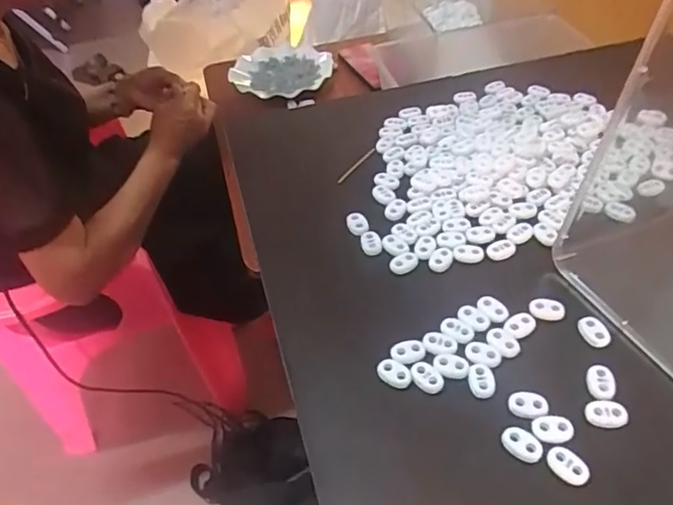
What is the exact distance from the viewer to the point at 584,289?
397mm

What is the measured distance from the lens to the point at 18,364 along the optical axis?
3.290 ft

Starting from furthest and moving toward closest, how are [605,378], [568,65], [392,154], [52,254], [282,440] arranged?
[282,440] > [52,254] > [568,65] > [392,154] > [605,378]

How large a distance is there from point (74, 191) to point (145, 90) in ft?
0.847

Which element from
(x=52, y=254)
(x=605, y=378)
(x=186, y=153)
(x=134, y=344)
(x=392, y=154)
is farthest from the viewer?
(x=134, y=344)

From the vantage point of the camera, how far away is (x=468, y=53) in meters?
0.911

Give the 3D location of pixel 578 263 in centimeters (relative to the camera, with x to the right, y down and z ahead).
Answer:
(17.3, 0.8, 40.1)

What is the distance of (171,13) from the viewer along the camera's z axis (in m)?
1.435

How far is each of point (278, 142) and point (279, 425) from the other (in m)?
0.570

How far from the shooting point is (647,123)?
20.43 inches

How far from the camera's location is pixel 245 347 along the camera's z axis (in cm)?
115.6

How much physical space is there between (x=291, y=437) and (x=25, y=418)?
1.624ft

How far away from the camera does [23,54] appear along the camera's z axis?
2.599 ft

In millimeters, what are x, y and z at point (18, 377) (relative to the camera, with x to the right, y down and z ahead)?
(-578, 227, 1016)

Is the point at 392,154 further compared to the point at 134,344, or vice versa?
the point at 134,344

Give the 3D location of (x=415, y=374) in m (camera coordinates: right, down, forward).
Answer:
(0.050, 0.077, 0.352)

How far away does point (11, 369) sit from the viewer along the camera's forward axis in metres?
1.012

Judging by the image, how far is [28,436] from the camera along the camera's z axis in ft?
3.419

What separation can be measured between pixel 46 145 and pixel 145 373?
48.4 centimetres

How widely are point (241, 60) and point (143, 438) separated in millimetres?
783

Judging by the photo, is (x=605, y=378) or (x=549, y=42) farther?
(x=549, y=42)

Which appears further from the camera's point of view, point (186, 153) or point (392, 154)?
point (186, 153)

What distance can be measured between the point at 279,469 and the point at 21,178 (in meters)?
0.689
